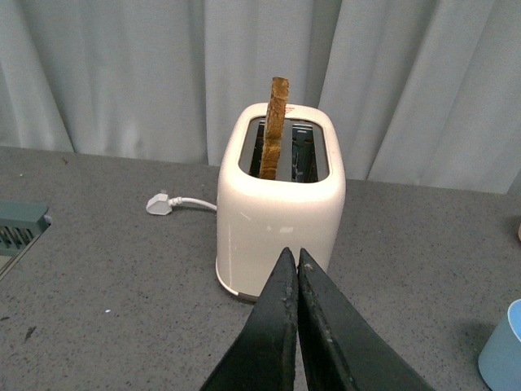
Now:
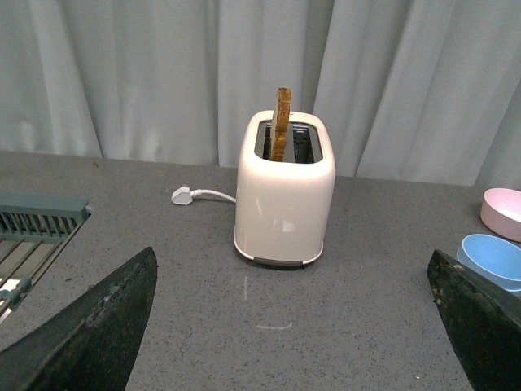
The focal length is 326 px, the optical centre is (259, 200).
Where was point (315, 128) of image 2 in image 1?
[321, 127]
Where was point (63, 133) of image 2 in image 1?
[27, 124]
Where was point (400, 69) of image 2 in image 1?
[429, 53]
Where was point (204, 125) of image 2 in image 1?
[190, 118]
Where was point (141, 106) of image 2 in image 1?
[115, 93]
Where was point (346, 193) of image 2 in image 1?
[356, 202]
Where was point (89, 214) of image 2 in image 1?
[48, 224]
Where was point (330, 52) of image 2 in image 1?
[343, 30]
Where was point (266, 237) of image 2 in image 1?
[254, 271]
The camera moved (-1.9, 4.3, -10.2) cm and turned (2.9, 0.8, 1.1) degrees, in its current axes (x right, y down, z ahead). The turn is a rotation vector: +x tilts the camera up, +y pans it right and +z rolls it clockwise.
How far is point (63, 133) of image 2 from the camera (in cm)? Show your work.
Match in image 1: (27, 124)
Lens distortion: small
Without the rotation = (27, 124) rotated by (-2.9, -0.8, -1.1) degrees = (21, 145)
Disparity in x = 21 - 63 = -42 px
Pixels from centre = 21 - 259 = -238 px
Depth = (focal length · move right - pixels from centre · move ahead) / disparity = (326 · (-1.9) - (-238) · (-10.2)) / (-42) = (-619.4 - 2427.6) / (-42) = -3047 / (-42) = 72.5 cm
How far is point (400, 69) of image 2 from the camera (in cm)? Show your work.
Match in image 1: (429, 53)
Lens distortion: small
Without the rotation = (429, 53) rotated by (-2.9, -0.8, -1.1) degrees = (417, 70)
Disparity in x = 417 - 400 = 17 px
Pixels from centre = 417 - 259 = 158 px
Depth = (focal length · move right - pixels from centre · move ahead) / disparity = (326 · (-1.9) - 158 · (-10.2)) / 17 = (-619.4 - (-1611.6)) / 17 = 992.2 / 17 = 58.4 cm
